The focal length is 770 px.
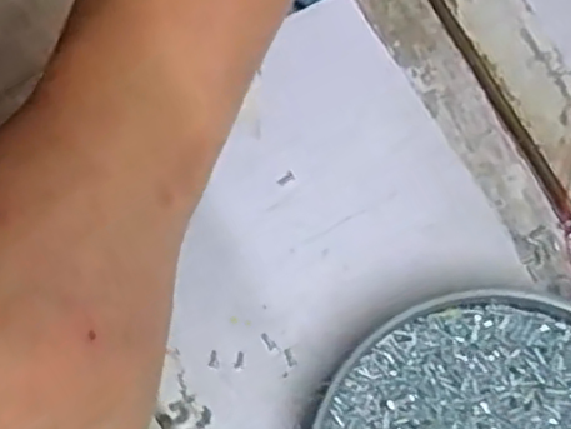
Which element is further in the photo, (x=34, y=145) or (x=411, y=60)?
(x=411, y=60)

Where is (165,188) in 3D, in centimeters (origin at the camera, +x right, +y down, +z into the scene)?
(-3.4, -0.7, 21.6)

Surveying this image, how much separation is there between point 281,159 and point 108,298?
0.455 ft

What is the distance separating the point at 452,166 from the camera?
13.10 inches

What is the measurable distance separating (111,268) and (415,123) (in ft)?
0.579

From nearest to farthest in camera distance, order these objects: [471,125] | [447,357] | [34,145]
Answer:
[34,145]
[447,357]
[471,125]

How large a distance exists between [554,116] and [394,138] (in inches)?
2.38

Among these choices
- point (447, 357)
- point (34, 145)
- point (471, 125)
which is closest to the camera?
point (34, 145)

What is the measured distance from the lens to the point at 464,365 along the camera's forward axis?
0.294 meters

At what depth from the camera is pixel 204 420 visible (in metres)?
0.278

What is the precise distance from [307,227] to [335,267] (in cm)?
1.9

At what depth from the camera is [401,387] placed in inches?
11.44

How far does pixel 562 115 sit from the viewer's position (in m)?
0.337

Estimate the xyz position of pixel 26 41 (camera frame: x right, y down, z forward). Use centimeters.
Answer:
(-12.2, -8.1, 35.9)

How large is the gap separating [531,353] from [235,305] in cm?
10.8

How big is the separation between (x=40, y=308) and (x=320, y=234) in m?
0.156

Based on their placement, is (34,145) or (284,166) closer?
(34,145)

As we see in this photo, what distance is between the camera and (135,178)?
20.6 cm

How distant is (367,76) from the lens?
1.098 feet

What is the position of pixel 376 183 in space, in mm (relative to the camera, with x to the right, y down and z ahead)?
(33, -11, 323)

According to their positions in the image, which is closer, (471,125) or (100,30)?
(100,30)

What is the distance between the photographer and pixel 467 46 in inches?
13.42

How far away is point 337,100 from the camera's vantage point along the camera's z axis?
0.329 meters
